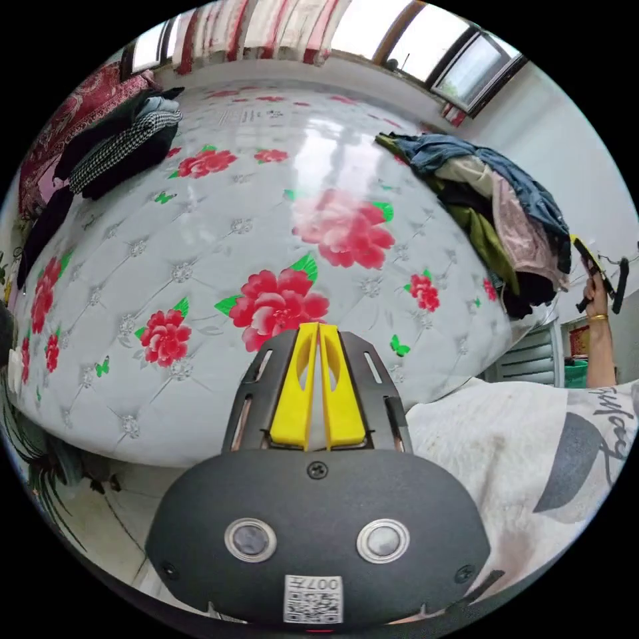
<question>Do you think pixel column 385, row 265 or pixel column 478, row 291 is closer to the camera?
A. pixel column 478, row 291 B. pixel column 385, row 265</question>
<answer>B. pixel column 385, row 265</answer>
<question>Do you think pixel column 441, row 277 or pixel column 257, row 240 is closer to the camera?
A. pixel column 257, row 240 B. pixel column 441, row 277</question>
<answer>A. pixel column 257, row 240</answer>
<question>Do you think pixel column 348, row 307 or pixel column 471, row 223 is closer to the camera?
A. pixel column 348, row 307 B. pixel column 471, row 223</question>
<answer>A. pixel column 348, row 307</answer>
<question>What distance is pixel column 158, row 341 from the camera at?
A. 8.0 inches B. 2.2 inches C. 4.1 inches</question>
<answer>A. 8.0 inches</answer>
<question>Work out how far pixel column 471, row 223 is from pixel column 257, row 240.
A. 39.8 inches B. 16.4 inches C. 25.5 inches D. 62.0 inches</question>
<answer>C. 25.5 inches</answer>
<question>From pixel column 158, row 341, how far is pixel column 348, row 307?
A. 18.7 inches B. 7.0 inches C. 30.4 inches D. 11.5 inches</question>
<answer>D. 11.5 inches</answer>
